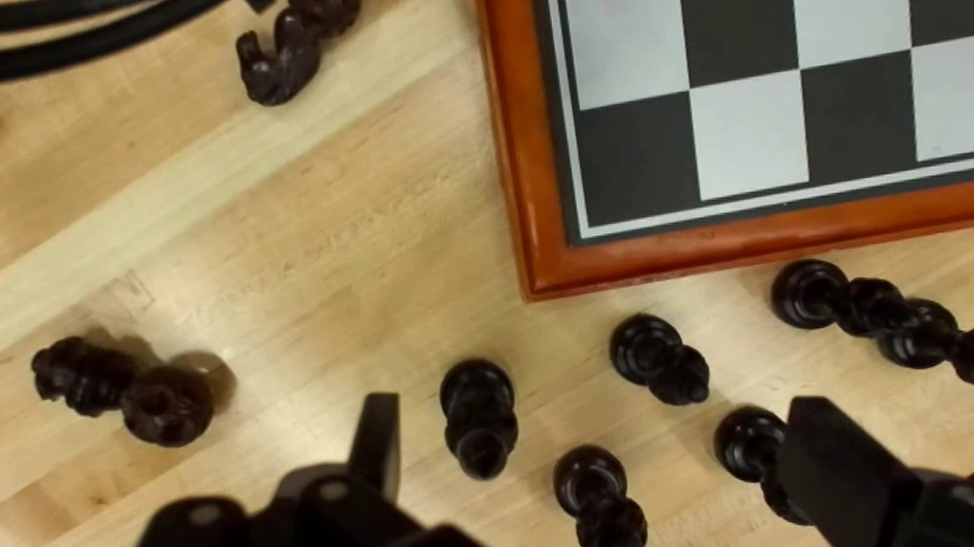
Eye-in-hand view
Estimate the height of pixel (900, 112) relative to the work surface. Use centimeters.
1.8
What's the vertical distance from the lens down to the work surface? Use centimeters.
28.4
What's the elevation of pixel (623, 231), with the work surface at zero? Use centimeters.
1.9
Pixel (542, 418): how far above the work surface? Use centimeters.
0.0
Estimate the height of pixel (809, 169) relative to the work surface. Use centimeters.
1.8
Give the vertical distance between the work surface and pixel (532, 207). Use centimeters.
1.5
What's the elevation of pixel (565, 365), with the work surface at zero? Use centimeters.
0.0
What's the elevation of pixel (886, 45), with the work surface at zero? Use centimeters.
1.8
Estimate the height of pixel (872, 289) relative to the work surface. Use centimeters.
5.1
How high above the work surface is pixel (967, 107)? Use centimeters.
1.8
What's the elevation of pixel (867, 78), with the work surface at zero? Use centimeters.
1.8
